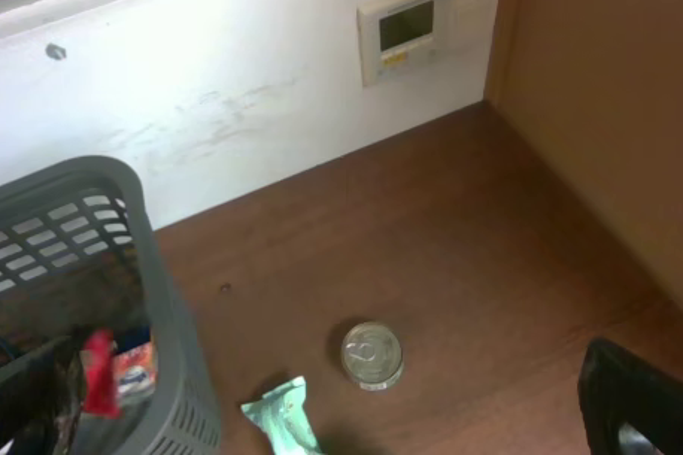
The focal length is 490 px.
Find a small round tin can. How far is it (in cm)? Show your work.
Pixel: (372, 343)
Edge pixels: (372, 322), (372, 390)
Apparent size = 390 - 322 = 68 px
True size ≈ 7.7 cm
Depth = focal length · true size / apparent size = 490 · 7.7 / 68 = 55.5 cm
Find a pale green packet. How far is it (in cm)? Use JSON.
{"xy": [275, 412], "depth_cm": 53.7}
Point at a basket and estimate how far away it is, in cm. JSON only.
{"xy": [36, 258], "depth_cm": 52.6}
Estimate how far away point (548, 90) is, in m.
0.704
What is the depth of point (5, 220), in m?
0.475
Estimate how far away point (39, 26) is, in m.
0.466
